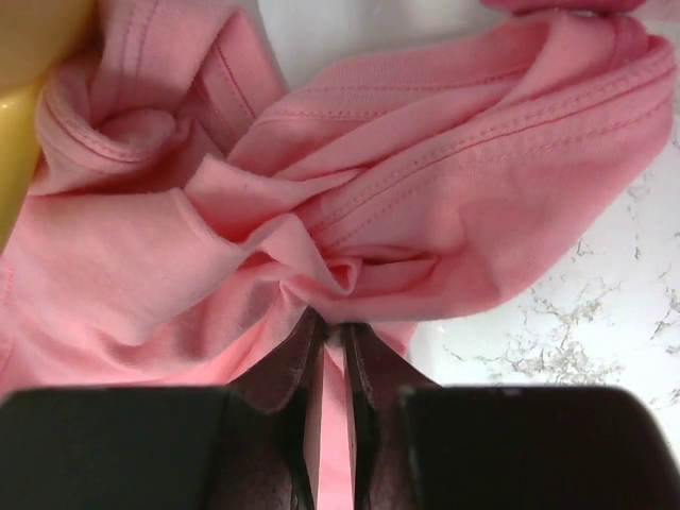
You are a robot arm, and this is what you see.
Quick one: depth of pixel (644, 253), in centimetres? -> ~13.7 centimetres.
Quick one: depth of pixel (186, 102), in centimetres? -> ~12.3 centimetres.
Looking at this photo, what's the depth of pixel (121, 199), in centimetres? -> ~11.1 centimetres.
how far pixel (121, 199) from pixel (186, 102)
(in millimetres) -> ~35 millimetres.
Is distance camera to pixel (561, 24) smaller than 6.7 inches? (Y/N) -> Y.
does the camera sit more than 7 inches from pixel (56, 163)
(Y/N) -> N.
